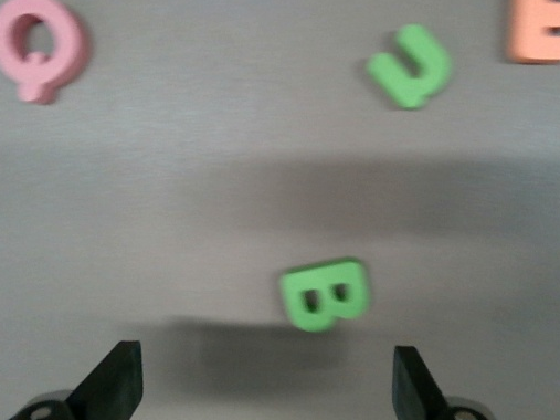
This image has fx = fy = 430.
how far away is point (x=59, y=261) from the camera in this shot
I'd say 7.1 inches.
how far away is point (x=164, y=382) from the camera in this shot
I'd say 7.2 inches.
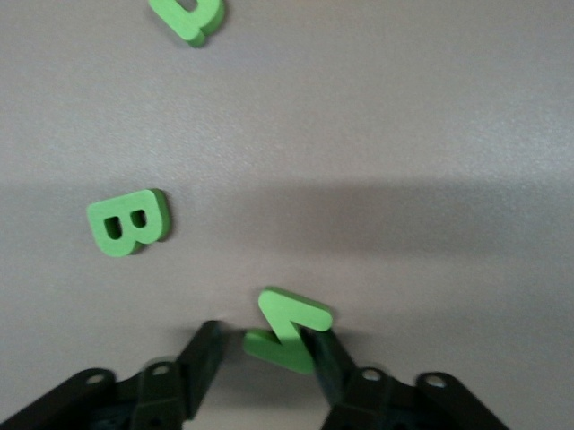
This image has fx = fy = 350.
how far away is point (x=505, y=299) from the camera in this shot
I'd say 5.8 inches.
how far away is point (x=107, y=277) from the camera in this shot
I'd say 6.1 inches.
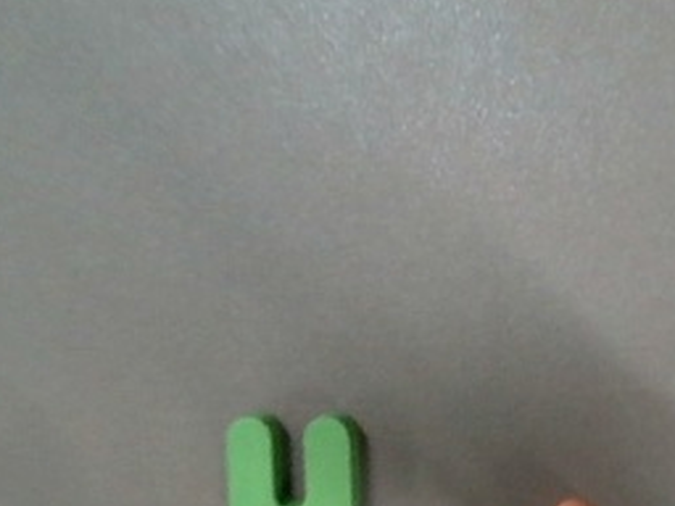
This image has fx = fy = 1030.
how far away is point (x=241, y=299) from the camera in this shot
I'd say 7.7 inches.
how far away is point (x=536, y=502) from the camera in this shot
I'd say 7.2 inches.
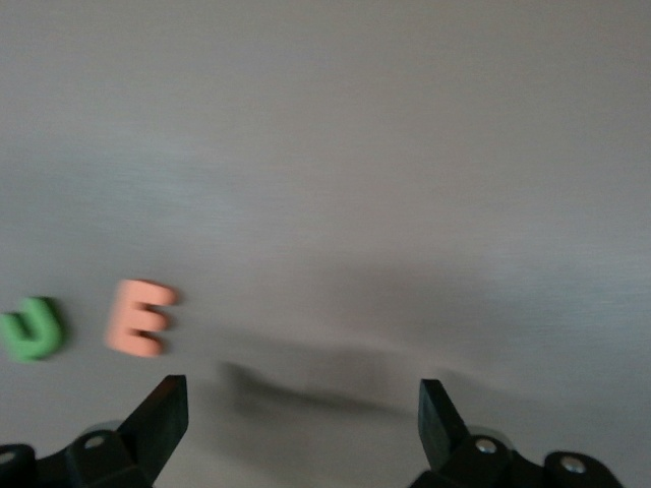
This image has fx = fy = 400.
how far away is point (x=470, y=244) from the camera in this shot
I'd say 6.8 inches.
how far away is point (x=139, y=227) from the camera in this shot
I'd say 7.1 inches.
